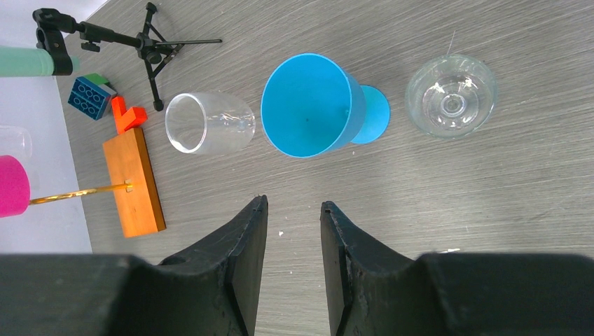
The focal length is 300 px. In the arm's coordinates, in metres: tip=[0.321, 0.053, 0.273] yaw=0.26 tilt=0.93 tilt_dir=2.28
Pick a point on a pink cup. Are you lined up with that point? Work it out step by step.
Pink cup: pixel (15, 189)
Going straight down, the gripper lands at: (401, 169)
Error right in the image ≈ -0.439 m
Error up in the image ≈ -0.030 m
Image right, in the arm's axes = (cos(yaw), sin(yaw)) = (cos(0.26), sin(0.26)) = (0.966, 0.257)
Image up, in the arm's axes = (-sin(yaw), cos(yaw)) = (-0.257, 0.966)
Move = error right × image right + error up × image up = -0.439 × (0.966, 0.257) + (-0.030) × (-0.257, 0.966) = (-0.416, -0.142) m
Goal = tip + move = (0.321, 0.053) + (-0.416, -0.142) = (-0.095, -0.089) m
Distance to move = √((-0.416)² + (-0.142)²) = 0.440 m
Lined up (within 0.02 m)? 0.440 ≥ 0.02, so no
